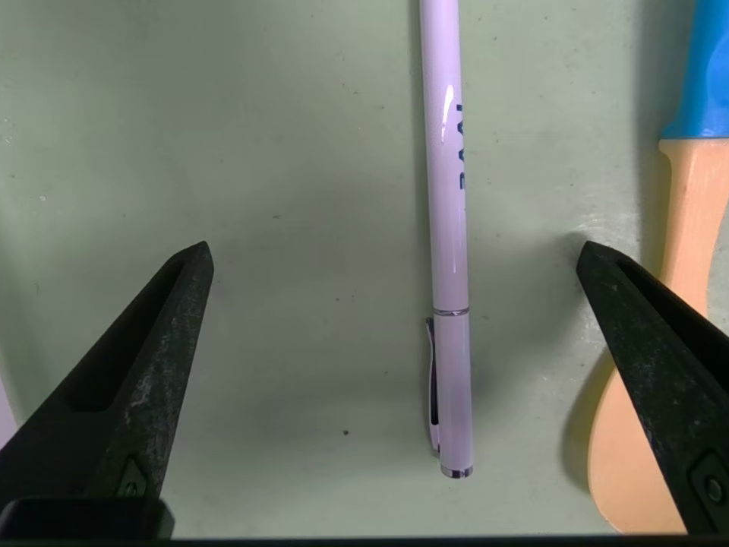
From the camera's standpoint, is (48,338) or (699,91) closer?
(699,91)

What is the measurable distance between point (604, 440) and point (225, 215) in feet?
0.39

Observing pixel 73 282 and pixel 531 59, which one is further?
pixel 73 282

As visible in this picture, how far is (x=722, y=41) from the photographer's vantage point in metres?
0.10

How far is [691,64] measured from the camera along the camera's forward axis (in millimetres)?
107

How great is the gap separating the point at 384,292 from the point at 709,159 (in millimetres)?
81

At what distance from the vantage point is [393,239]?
0.427 feet

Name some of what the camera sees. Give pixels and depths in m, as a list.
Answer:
- white pen (446,229): 0.125 m
- spoon (695,190): 0.112 m

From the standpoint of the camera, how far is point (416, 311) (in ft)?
0.44

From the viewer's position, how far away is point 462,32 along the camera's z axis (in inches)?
4.65

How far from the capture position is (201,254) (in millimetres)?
113

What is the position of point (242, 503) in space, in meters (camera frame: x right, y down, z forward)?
(-0.038, 0.071, 0.151)

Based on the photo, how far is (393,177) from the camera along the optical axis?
12.7 cm

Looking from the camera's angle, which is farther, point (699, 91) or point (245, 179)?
point (245, 179)

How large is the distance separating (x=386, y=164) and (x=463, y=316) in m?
0.04

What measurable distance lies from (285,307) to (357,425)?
40 mm

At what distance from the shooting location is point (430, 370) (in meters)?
0.14

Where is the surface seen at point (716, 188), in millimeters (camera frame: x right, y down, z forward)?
(80, -19, 112)
